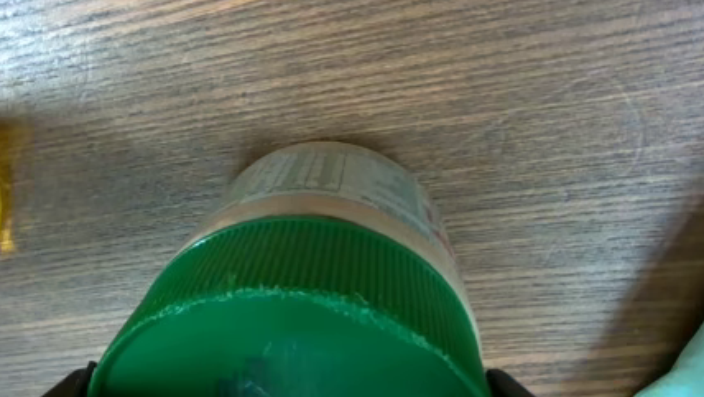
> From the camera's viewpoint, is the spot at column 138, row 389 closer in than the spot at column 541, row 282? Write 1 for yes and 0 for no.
1
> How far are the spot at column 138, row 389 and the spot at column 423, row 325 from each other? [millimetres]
44 mm
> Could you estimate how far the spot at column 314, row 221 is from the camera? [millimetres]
92 mm
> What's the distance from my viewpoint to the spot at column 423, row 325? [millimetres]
78 mm
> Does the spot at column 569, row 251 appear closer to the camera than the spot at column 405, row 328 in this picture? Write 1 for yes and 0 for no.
0
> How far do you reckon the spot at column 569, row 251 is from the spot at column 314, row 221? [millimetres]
95 mm
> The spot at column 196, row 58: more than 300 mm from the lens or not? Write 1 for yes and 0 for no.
0
